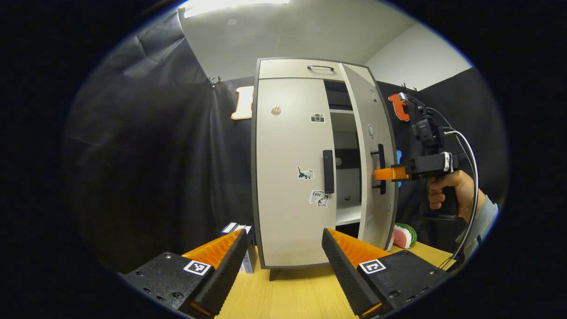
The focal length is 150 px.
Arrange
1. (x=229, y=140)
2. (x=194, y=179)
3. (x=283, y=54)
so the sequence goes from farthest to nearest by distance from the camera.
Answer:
(x=283, y=54), (x=229, y=140), (x=194, y=179)

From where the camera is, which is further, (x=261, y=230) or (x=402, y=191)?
(x=402, y=191)

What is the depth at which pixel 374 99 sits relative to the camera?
0.441 metres

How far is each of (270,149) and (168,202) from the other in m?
0.507

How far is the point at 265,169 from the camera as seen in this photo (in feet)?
1.488

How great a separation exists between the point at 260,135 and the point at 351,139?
0.545 metres

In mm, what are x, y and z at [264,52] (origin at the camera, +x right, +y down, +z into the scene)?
(-275, -1726, 1595)

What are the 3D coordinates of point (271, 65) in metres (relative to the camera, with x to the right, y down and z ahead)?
(-0.051, -0.439, 0.506)

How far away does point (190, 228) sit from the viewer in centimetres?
59.4

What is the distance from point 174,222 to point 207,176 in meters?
0.421

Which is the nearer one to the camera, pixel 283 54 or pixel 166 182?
pixel 166 182

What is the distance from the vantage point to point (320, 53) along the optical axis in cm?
161.3

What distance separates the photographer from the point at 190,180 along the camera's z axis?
27.09 inches

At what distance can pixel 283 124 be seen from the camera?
1.542 ft

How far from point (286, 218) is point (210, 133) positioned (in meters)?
0.797

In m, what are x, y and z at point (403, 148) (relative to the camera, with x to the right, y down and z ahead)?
(0.861, -0.101, 0.826)

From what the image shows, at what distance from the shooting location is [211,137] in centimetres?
91.2

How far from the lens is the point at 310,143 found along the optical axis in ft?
1.526

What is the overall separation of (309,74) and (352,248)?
24.48 inches

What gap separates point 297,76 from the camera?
498mm

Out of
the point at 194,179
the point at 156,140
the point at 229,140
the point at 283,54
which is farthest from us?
the point at 283,54

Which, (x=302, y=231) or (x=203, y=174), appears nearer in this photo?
(x=302, y=231)

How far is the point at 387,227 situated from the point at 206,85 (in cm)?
134.8
